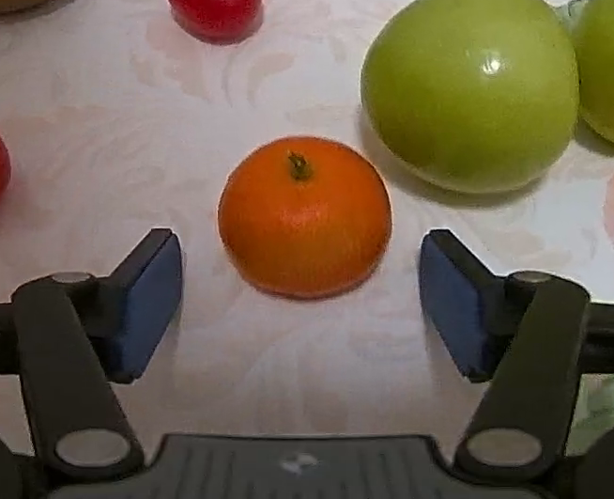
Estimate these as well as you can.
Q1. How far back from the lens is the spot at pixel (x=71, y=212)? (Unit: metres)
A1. Around 0.177 meters

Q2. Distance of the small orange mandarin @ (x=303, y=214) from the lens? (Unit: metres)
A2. Around 0.147 meters

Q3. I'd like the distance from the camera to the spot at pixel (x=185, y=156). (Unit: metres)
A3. Around 0.188 meters

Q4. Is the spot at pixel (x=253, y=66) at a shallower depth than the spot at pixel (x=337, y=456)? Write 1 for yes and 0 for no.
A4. 0

